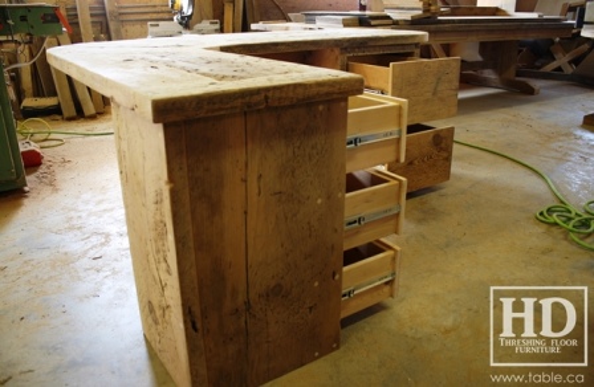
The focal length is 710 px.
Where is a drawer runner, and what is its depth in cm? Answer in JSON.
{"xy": [370, 216], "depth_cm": 201.8}
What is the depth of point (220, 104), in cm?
158.8
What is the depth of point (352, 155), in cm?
196.6
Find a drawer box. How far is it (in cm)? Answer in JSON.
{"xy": [414, 82], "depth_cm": 264.3}
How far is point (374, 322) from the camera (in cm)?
212.1
